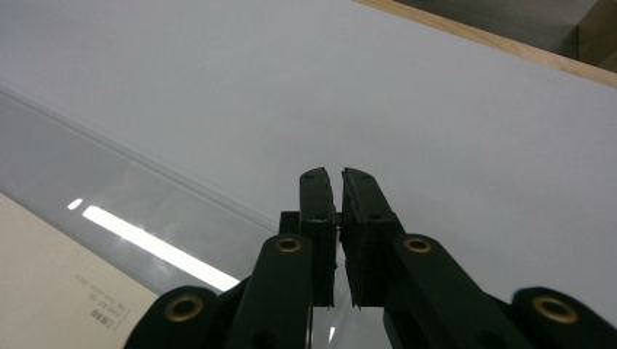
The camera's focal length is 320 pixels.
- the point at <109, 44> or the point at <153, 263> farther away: the point at <109, 44>
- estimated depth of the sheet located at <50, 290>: 13.8 cm
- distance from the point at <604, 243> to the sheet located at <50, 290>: 27.8 cm
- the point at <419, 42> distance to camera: 26.1 cm
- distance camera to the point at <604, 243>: 17.2 cm
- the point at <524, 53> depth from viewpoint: 29.4 cm
